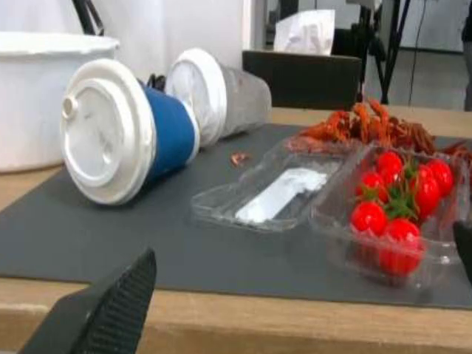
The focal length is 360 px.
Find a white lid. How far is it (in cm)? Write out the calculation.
Pixel: (108, 137)
Edge pixels: (60, 131), (154, 131)
Span in the image = 154 - 60 = 94 px
Physical span ≈ 8.1 cm
Distance from the camera = focal length * physical span / span in the image = 360 * 8.1 / 94 = 31.0 cm
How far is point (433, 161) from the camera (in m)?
0.367
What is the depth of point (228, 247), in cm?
26.5
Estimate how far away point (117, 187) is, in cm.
29.4
